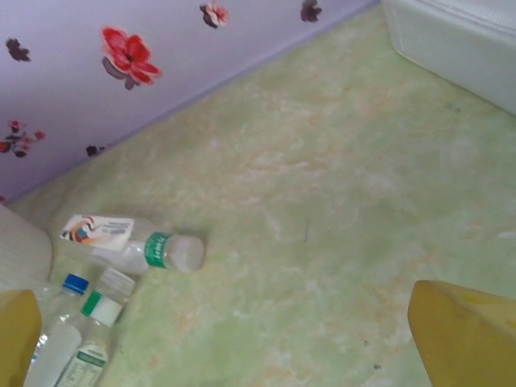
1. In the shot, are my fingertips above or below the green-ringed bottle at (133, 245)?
below
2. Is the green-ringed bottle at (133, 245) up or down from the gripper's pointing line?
down
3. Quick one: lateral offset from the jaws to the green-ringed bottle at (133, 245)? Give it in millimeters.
99 millimeters to the left
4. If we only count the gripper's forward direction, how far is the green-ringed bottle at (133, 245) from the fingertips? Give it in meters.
about 0.282 meters
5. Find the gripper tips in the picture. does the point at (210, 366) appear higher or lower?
lower
